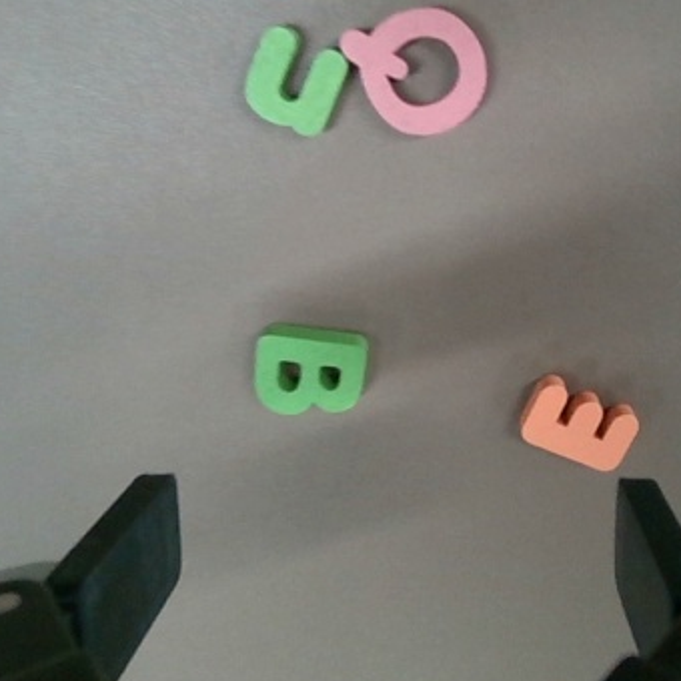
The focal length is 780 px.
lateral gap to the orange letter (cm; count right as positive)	5.0
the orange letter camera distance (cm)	22.8
